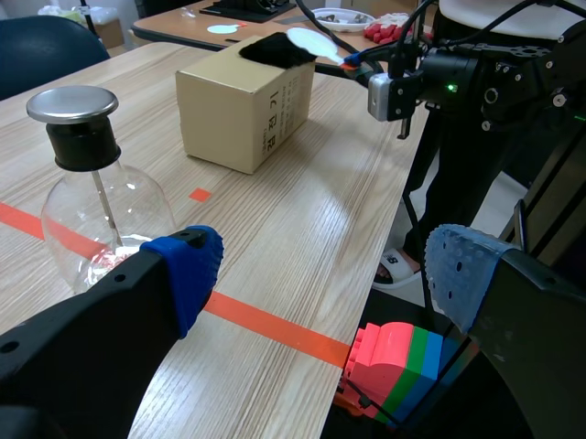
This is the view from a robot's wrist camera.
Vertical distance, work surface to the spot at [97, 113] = 15 centimetres
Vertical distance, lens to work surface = 25 centimetres
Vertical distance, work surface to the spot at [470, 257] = 18 centimetres
